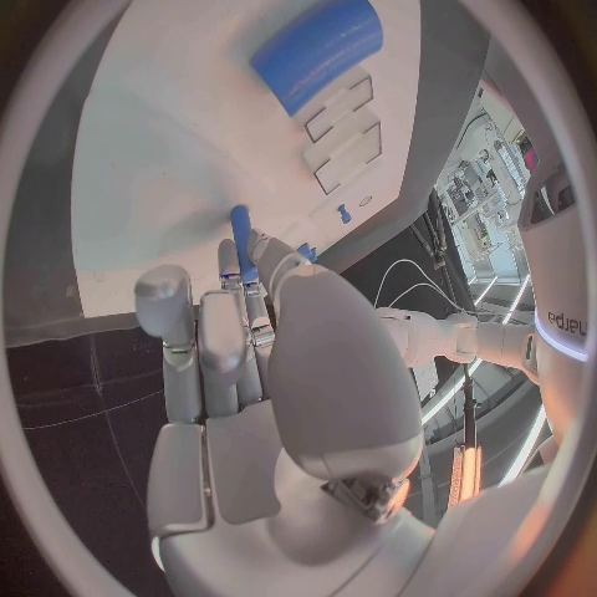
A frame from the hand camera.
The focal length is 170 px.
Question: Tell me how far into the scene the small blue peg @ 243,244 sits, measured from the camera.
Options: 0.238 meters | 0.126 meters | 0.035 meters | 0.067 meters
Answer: 0.126 meters

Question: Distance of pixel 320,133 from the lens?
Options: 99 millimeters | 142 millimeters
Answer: 99 millimeters

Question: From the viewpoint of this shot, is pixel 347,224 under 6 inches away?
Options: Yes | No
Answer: No

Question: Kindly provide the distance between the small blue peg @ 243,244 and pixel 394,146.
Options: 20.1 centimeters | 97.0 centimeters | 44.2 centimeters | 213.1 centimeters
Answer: 20.1 centimeters

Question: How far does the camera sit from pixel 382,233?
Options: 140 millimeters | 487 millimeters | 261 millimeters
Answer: 487 millimeters

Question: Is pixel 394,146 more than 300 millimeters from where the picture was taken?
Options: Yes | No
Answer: No

